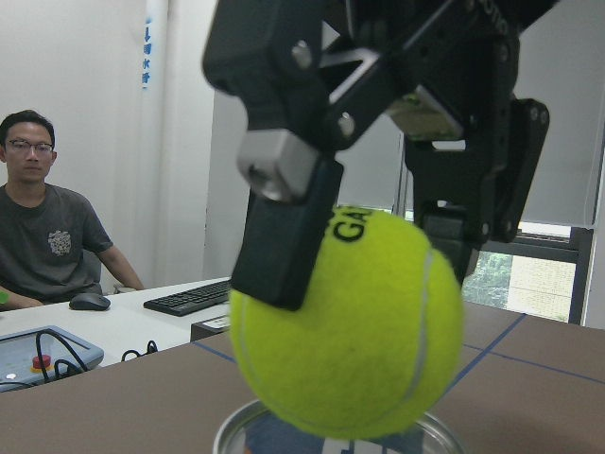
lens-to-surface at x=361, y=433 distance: 7.4 inches
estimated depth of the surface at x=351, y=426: 7.2 inches
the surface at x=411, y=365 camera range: 6.8 inches
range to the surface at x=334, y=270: 6.1 inches
